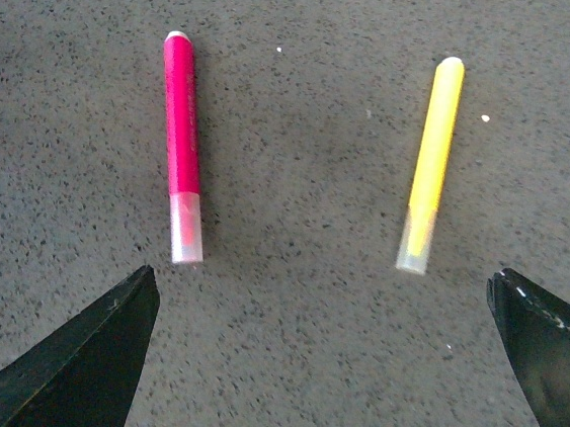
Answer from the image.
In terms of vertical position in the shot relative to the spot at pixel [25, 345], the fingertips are further up.
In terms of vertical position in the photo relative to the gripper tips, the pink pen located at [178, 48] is further up.
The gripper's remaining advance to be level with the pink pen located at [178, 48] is 15.7 cm.
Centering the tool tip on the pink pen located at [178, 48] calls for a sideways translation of 6.7 cm to the left.
